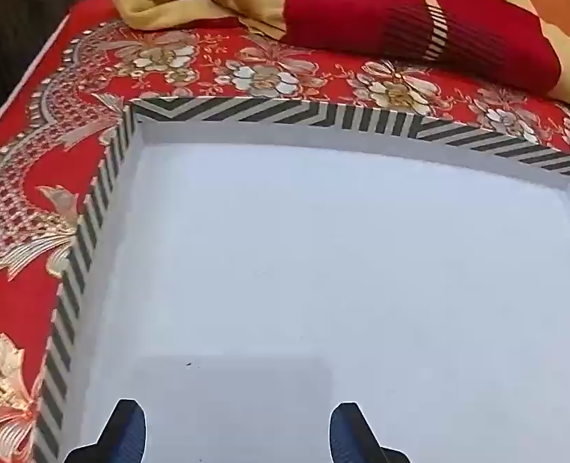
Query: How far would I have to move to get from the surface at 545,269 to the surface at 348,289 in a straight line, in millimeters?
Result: I'd say 141 mm.
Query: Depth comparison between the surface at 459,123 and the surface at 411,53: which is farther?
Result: The surface at 411,53 lies farther out.
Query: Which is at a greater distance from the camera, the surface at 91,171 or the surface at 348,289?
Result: It would be the surface at 91,171.
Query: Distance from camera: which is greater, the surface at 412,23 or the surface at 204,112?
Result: Probably the surface at 412,23.
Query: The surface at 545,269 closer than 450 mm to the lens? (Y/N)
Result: Y.
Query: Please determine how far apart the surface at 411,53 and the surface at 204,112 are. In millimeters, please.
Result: ~215 mm
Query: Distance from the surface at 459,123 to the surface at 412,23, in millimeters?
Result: Approximately 137 mm.
